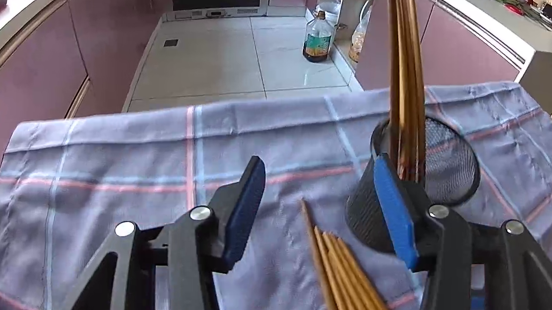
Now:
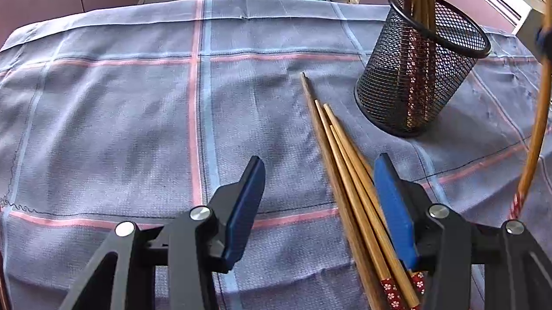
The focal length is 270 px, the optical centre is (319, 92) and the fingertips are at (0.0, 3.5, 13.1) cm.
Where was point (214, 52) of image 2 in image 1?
[208, 177]
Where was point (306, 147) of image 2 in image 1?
[298, 276]
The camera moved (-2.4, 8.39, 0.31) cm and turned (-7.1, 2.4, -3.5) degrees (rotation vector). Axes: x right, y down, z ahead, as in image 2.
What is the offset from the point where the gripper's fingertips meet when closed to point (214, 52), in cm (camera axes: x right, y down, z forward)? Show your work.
Same point in image 1: (208, 177)
Lens distortion: too large to triangulate
Estimated depth ≈ 23.6 cm
Right of the camera ≈ -9.7 cm
Down from the camera ≈ -3.8 cm
Offset = (right, down, depth) - fingertips = (-9.7, -3.8, 23.6) - (0.0, 3.5, 13.1) = (-9.7, -7.3, 10.5) cm
Would closing now pinch that exact spot? no
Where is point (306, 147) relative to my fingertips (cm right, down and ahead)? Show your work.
Same point in image 1: (298, 276)
Lens distortion: too large to triangulate
Estimated depth ≈ 19.1 cm
Right of the camera = (x - centre x) × depth / focal length = (306 - 319) × 19.1 / 270 = -0.9 cm
Down from the camera = (y - centre y) × depth / focal length = (147 - 92) × 19.1 / 270 = 3.9 cm
Offset = (right, down, depth) - fingertips = (-0.9, 3.9, 19.1) - (0.0, 3.5, 13.1) = (-0.9, 0.4, 6.0) cm
Would closing now pinch that exact spot? no
